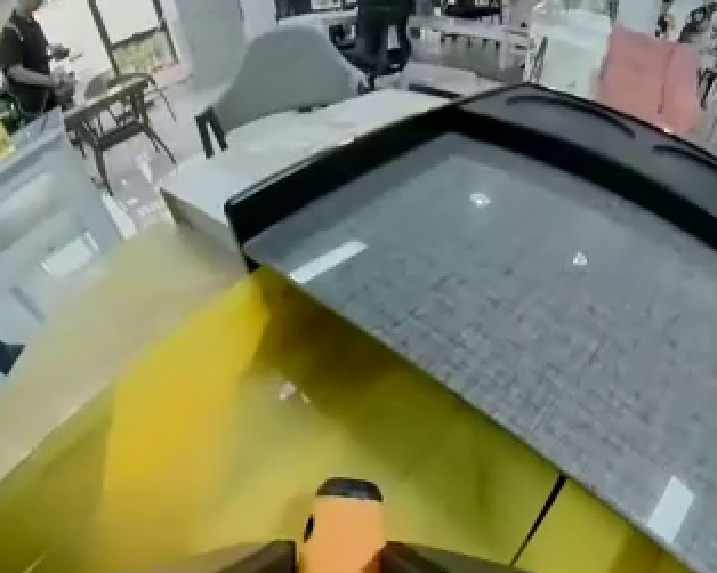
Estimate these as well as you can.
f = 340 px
- Is the camera closer to pixel (309, 58) than to pixel (140, 94)?
- yes
- Is the camera closer to pixel (222, 133) than to pixel (74, 160)?
- no
- Is the camera closer to pixel (238, 108) than to pixel (94, 90)?
- yes
